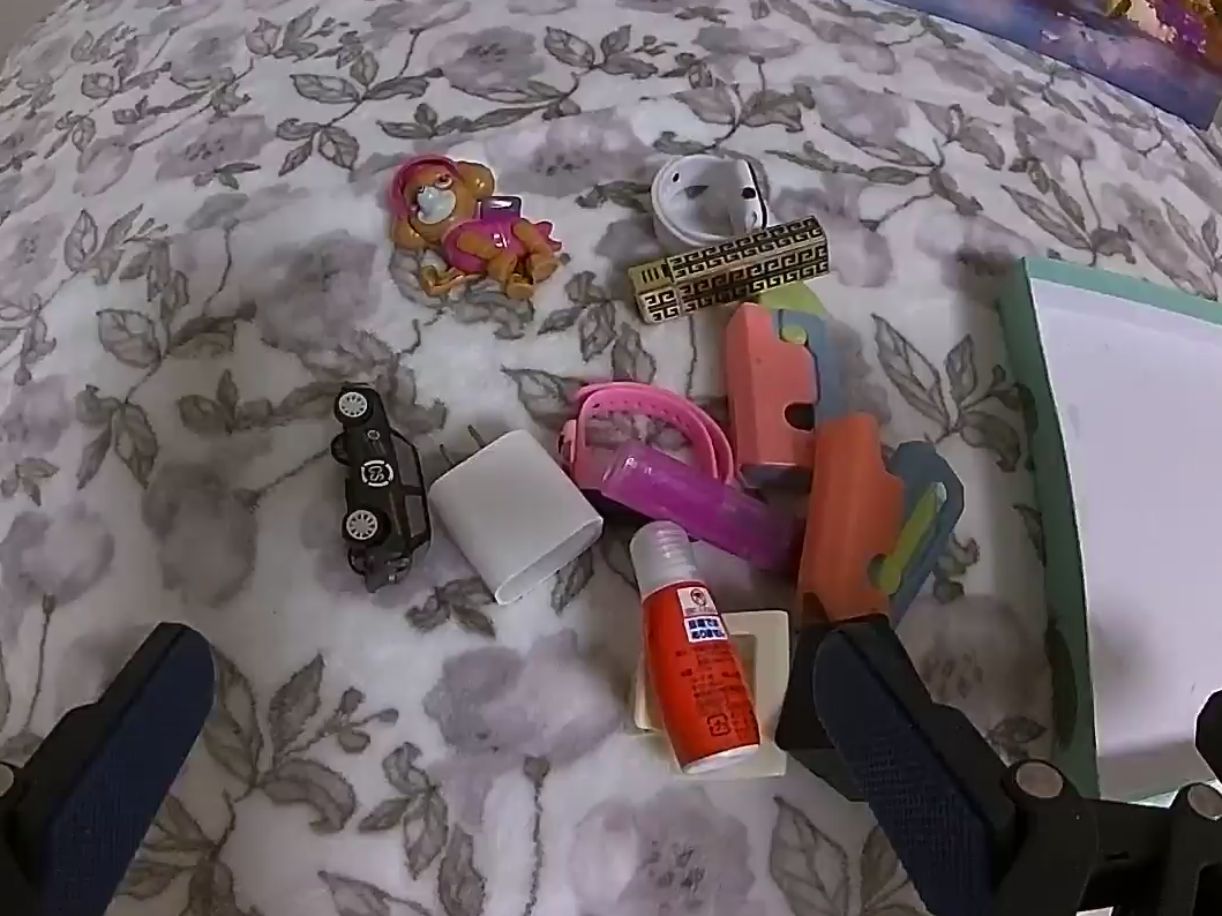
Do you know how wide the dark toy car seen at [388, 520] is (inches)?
Maybe 1.0 in.
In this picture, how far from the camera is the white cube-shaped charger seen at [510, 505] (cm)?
22.4 cm.
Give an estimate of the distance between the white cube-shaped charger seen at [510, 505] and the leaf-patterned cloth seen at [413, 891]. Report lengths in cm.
Close to 13.3 cm.
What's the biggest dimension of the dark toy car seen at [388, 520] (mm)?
I make the dark toy car seen at [388, 520] about 68 mm.
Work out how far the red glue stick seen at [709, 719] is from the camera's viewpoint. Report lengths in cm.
17.0 cm.
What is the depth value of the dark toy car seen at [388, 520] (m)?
0.222 m.
